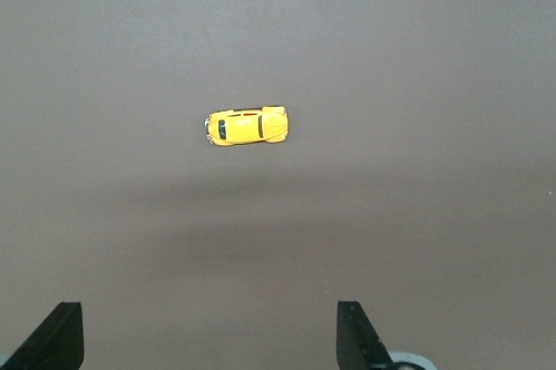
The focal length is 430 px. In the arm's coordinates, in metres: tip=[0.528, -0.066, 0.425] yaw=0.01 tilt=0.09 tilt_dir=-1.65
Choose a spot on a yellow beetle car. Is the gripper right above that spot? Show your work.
Yellow beetle car: at (265, 124)
Where the gripper would land: (233, 137)
Gap right in the picture ~ 0.042 m
Gap up in the picture ~ 0.016 m
Picture right, in the arm's axes = (cos(yaw), sin(yaw)) = (cos(0.01), sin(0.01)) = (1.000, 0.010)
Picture up, in the arm's axes = (-sin(yaw), cos(yaw)) = (-0.010, 1.000)
Move = gap right * picture right + gap up * picture up = 0.042 * (1.000, 0.010) + 0.016 * (-0.010, 1.000) = (0.042, 0.016) m
New position = tip + move = (0.528, -0.066) + (0.042, 0.016) = (0.570, -0.050) m
Distance to move = sqrt(0.042**2 + 0.016**2) = 0.045 m
Lined up (within 0.02 m)? 0.045 >= 0.02, so no
